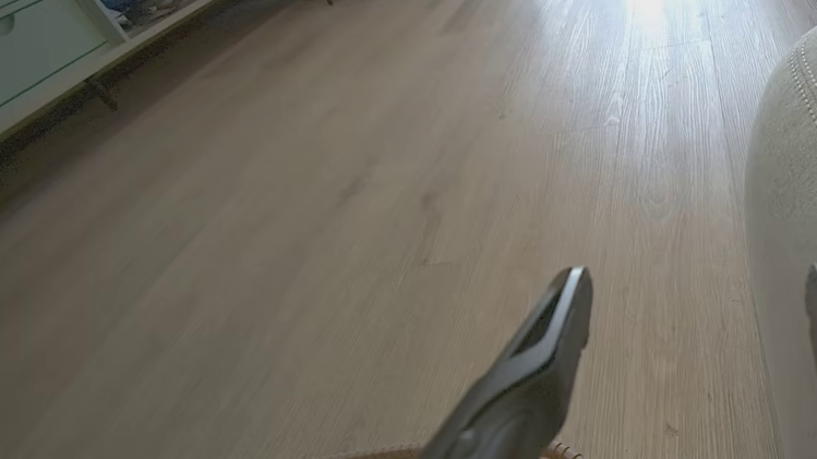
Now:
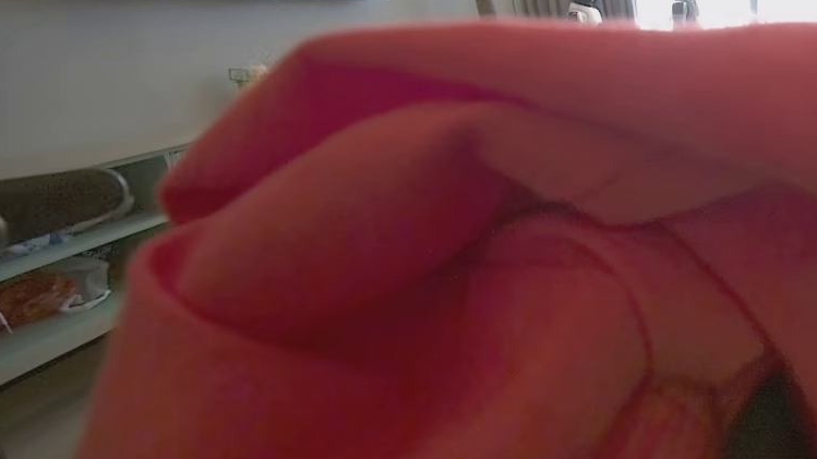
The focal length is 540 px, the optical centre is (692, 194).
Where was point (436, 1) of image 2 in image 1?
out of view
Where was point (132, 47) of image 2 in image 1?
out of view
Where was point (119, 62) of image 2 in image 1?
out of view
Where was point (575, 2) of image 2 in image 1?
out of view
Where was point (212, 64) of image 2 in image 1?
out of view
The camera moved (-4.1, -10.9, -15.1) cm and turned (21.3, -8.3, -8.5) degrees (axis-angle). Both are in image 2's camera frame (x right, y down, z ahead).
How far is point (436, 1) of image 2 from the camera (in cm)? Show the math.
Match in image 1: out of view, so can't triangulate
Estimated depth ≈ 291.2 cm
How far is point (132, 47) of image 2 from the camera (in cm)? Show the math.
Match in image 1: out of view, so can't triangulate
Estimated depth ≈ 154.2 cm
